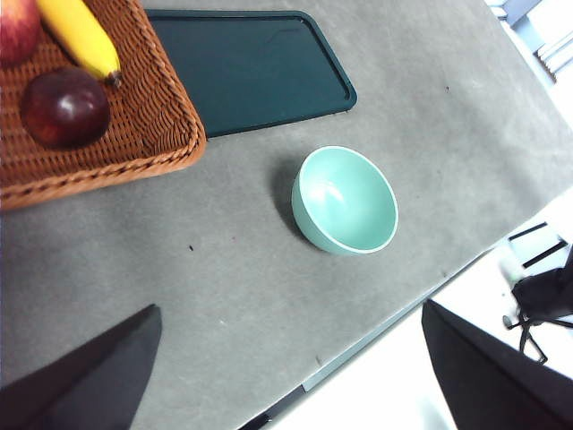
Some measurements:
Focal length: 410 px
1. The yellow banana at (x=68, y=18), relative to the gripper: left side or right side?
left
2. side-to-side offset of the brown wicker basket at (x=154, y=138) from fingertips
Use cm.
left 12.8
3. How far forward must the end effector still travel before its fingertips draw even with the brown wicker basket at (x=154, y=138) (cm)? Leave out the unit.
26.8
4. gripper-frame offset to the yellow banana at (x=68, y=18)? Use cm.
left 19.2, up 10.7 and forward 27.8
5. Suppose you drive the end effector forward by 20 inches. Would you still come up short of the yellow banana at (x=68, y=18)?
no
